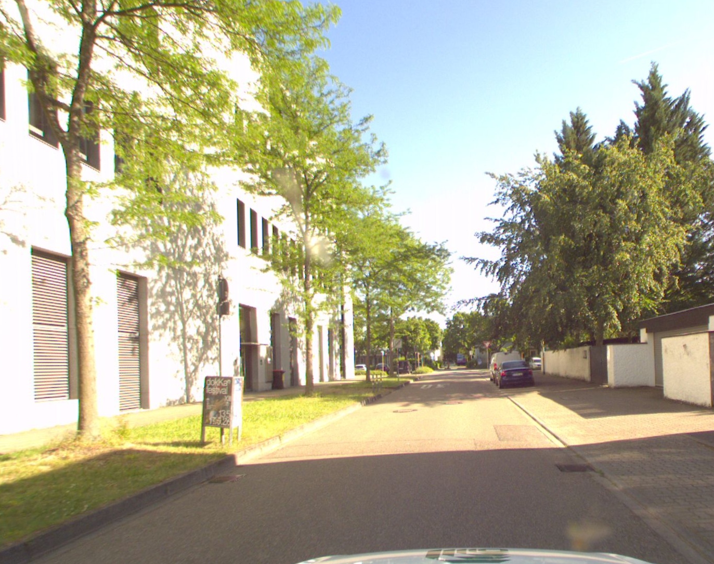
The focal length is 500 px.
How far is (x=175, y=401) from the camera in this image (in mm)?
19435

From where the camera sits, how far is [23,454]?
362 inches

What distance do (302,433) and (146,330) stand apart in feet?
29.1

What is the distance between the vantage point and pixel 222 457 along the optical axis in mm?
8156

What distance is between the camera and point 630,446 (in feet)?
23.7

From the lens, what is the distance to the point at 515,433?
9.69 metres

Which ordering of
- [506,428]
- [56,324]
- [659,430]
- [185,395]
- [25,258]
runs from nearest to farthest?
1. [659,430]
2. [506,428]
3. [25,258]
4. [56,324]
5. [185,395]

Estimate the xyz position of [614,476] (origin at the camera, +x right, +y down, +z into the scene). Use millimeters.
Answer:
(3239, 2405, 5615)

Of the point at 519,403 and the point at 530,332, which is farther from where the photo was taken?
the point at 530,332

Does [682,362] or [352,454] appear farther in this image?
[682,362]

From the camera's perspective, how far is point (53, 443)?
1018 centimetres

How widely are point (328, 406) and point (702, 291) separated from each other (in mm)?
23233

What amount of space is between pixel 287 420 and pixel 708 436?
9.30 metres

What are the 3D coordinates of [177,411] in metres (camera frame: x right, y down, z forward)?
(-5.22, 3.95, 16.22)

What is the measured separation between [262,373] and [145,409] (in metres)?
10.2

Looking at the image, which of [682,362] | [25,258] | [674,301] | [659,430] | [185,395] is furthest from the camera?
[674,301]

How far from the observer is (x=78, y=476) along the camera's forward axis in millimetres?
6936

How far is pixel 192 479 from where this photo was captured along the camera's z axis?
23.8ft

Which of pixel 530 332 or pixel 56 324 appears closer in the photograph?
pixel 56 324

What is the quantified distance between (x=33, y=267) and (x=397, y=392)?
16.4m

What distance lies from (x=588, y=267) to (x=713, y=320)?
968 centimetres

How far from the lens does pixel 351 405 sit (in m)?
17.3

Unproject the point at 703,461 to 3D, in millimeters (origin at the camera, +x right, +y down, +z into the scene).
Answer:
(4769, 2402, 5926)
